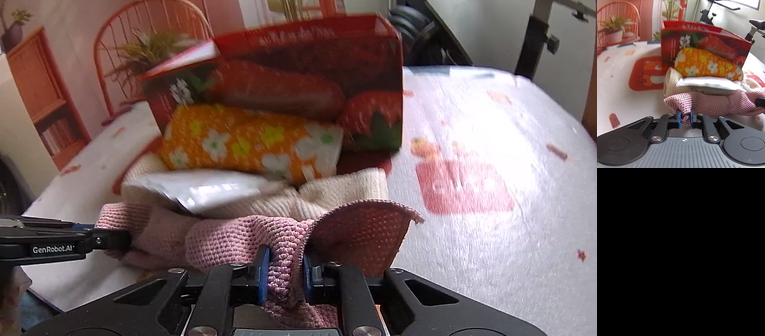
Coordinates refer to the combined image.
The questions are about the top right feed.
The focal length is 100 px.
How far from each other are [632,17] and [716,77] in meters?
0.693

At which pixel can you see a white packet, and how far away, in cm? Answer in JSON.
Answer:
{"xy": [707, 82], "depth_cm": 17.0}

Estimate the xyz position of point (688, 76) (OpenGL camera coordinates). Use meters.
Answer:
(0.016, 0.016, -0.212)

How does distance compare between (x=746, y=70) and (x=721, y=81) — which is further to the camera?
(x=746, y=70)

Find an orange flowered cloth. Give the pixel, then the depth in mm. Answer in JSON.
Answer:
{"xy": [703, 63], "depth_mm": 208}

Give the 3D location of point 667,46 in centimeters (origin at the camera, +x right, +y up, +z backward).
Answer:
(-3.3, 8.9, -21.6)

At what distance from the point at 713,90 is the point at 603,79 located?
0.296 metres

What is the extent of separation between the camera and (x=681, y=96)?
0.144 m

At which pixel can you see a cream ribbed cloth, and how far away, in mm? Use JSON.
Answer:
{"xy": [671, 78], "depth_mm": 177}

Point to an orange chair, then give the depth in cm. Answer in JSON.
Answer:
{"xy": [629, 40], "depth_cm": 60.0}

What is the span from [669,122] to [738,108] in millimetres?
127

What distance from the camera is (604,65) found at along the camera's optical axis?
27.1 cm

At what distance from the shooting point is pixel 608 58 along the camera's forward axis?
1.023 ft

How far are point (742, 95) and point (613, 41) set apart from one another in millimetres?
762

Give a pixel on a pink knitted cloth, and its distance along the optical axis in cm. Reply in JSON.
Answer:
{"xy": [712, 101], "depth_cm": 15.6}

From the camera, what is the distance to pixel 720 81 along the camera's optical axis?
18.1cm

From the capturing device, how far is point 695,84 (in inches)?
6.71

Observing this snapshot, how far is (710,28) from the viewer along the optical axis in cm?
37.5

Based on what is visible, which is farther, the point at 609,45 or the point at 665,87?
the point at 609,45

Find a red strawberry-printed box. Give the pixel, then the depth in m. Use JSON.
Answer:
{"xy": [707, 42], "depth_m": 0.221}

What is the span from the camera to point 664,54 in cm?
23.0

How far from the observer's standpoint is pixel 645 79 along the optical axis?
0.234 metres

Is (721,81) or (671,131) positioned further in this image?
(721,81)
